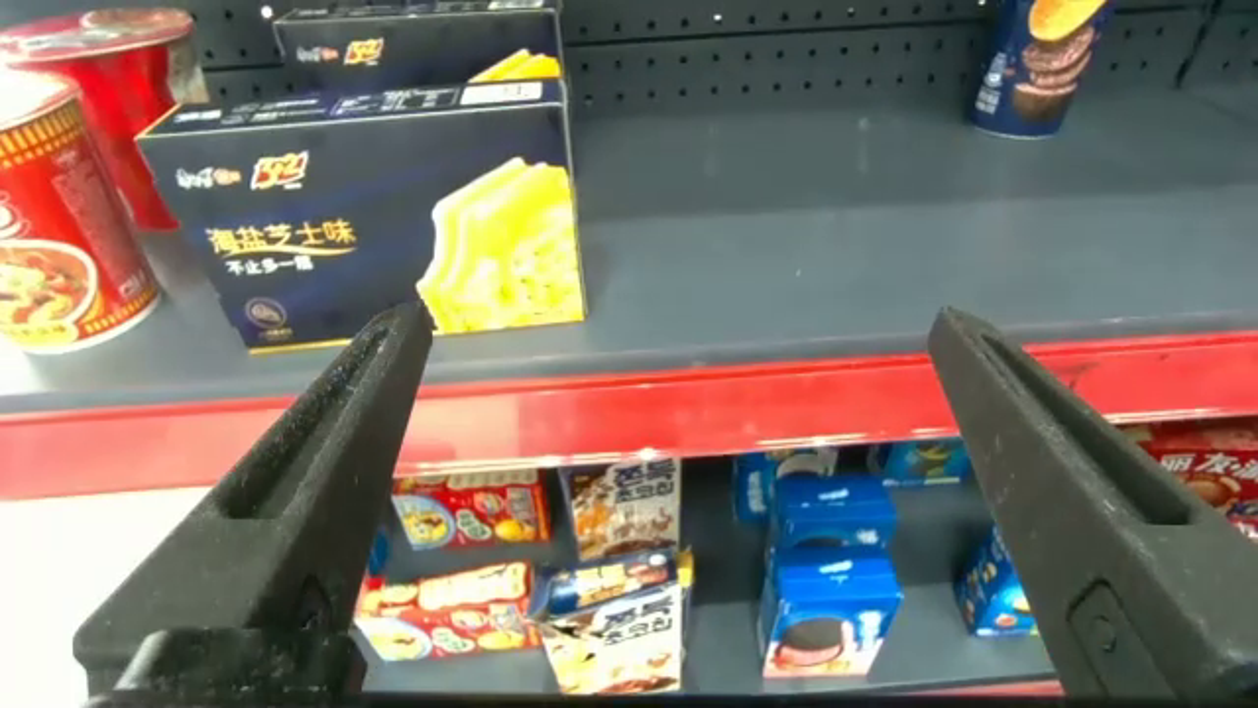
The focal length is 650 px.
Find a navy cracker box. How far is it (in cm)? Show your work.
Pixel: (376, 219)
Edges: (182, 230), (572, 199)
Span in pixels = √((572 − 182)² + (230 − 199)²) = 391 px
Actual span ≈ 15.8 cm
Distance from the camera = focal length × actual span / span in pixels = 650 × 15.8 / 391 = 26.3 cm
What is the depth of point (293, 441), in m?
0.087
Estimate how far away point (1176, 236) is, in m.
0.354
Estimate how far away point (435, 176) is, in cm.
25.0
